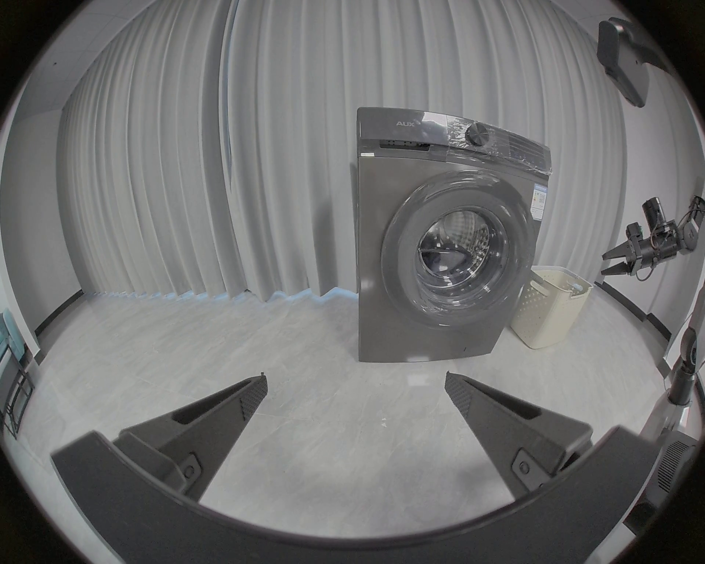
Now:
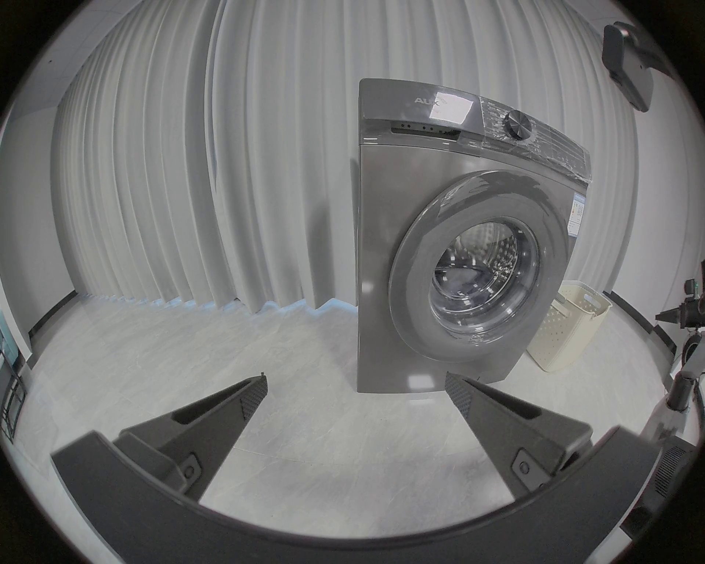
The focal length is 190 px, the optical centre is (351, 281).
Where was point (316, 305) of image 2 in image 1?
[321, 292]
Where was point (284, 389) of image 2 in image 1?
[294, 362]
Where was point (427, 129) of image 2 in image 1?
[406, 143]
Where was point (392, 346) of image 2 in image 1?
[387, 314]
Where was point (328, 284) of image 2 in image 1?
[331, 272]
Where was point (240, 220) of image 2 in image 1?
[253, 217]
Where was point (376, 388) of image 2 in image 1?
[375, 358]
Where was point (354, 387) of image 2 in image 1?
[356, 359]
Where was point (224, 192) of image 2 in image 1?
[239, 192]
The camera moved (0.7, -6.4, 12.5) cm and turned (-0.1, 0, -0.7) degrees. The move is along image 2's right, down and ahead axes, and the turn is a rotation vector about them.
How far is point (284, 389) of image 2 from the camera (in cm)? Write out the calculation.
Same point in image 1: (294, 362)
Lens distortion: too large to triangulate
Depth ≈ 63.0 cm
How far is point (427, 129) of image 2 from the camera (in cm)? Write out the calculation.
Same point in image 1: (406, 143)
Lens distortion: too large to triangulate
Depth ≈ 25.0 cm
